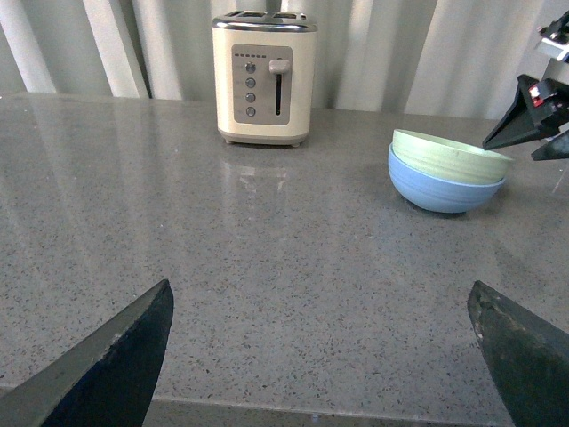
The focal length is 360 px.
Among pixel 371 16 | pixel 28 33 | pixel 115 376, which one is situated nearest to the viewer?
pixel 115 376

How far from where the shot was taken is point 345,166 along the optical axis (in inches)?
20.75

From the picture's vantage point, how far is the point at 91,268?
31.7 centimetres

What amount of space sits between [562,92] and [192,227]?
1.338ft

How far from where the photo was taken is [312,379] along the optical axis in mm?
233

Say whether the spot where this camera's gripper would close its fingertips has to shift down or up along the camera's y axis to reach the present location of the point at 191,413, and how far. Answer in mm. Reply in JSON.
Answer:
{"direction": "down", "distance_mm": 98}

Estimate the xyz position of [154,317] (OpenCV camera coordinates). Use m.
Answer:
(-0.031, 0.024, 0.086)

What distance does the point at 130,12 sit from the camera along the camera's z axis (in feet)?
2.376

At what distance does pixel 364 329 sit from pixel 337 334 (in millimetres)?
23

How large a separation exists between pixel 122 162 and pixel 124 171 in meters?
0.034

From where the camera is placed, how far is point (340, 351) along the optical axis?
253 millimetres

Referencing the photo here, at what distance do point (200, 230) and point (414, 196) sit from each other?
9.34 inches

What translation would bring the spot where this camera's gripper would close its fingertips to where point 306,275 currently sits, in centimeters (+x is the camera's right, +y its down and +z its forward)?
(1.1, 3.0, 22.0)

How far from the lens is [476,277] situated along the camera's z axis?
329 millimetres

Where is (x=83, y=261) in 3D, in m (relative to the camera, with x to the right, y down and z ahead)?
(-0.185, 0.039, 0.325)

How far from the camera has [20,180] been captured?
45.7 centimetres

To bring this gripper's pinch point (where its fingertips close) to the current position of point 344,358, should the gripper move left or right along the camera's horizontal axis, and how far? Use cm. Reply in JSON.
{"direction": "right", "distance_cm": 3.3}

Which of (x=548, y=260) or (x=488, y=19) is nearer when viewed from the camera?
(x=548, y=260)

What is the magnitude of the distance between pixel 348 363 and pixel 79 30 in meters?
0.861

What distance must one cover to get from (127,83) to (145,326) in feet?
2.737

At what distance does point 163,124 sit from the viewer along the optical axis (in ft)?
2.179

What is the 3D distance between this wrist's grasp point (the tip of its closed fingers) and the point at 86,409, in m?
0.060

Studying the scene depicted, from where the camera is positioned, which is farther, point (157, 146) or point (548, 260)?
point (157, 146)

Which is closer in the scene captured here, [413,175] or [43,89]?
[413,175]

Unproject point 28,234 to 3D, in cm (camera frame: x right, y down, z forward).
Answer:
(-25.9, 1.6, 35.6)

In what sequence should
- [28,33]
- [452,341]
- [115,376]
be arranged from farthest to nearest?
[28,33] → [452,341] → [115,376]

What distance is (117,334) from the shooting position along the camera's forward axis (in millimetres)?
75
